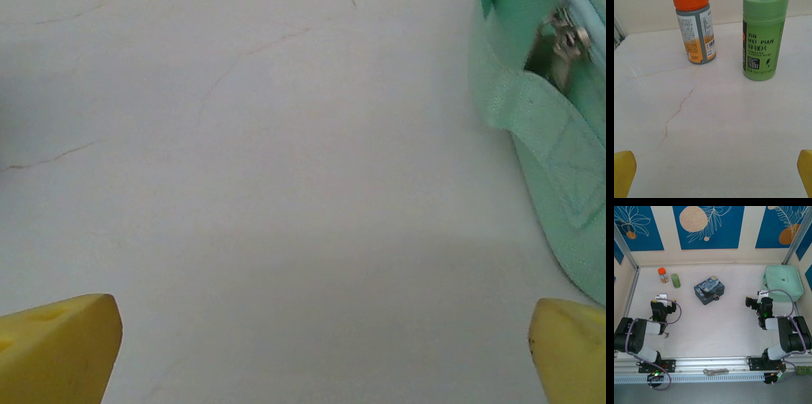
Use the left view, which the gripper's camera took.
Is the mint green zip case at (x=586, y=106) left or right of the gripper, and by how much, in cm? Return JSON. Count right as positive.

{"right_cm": 9}

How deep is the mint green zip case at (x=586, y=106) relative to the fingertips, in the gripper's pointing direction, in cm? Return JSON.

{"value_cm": 7}

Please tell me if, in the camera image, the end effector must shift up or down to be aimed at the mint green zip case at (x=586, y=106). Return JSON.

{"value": "up"}

